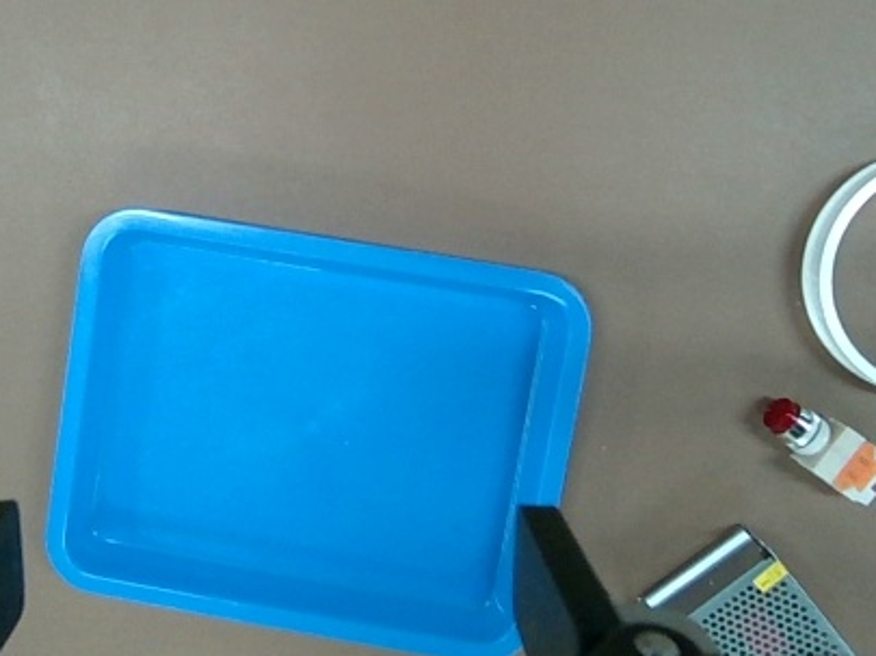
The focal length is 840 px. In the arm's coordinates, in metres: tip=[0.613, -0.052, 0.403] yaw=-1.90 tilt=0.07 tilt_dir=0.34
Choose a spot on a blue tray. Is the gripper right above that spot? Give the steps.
Blue tray: at (87, 421)
Spot straight below the gripper: (334, 307)
Gap right in the image ≈ -0.167 m
Gap up in the image ≈ -0.072 m
Image right, in the arm's axes = (cos(yaw), sin(yaw)) = (cos(-1.90), sin(-1.90)) = (-0.323, -0.946)
Image up, in the arm's axes = (-sin(yaw), cos(yaw)) = (0.946, -0.323)
Move = gap right * image right + gap up * image up = -0.167 * (-0.323, -0.946) + (-0.072) * (0.946, -0.323) = (-0.014, 0.181) m
New position = tip + move = (0.613, -0.052) + (-0.014, 0.181) = (0.599, 0.129) m
Distance to move = sqrt((-0.014)^2 + 0.181^2) = 0.182 m
Lined up (within 0.02 m)? 0.182 >= 0.02, so no
